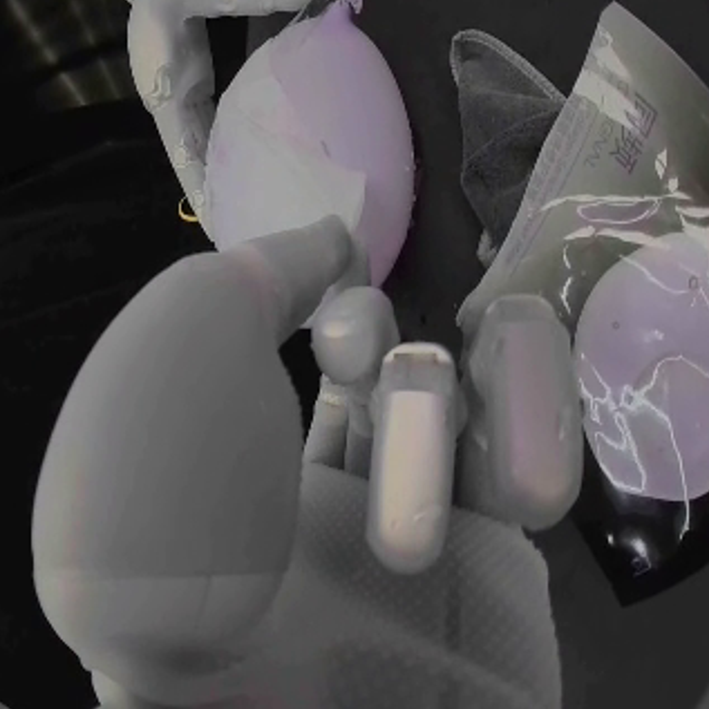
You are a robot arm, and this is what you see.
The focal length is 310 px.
What is the depth value of point (220, 150)? (in centimetres)
Answer: 15.3
whats closer to the camera point (36, 320) or point (99, 119)
Answer: point (36, 320)
What's the z-distance of point (238, 92) from the camera? (in centimetres)
Answer: 14.1
Report the depth value at point (59, 354). (in centimetres)
Answer: 55.6
depth of point (394, 188)
(in centimetres)
Answer: 17.1
Depth reading at point (443, 312)? (in centimetres)
Answer: 22.7
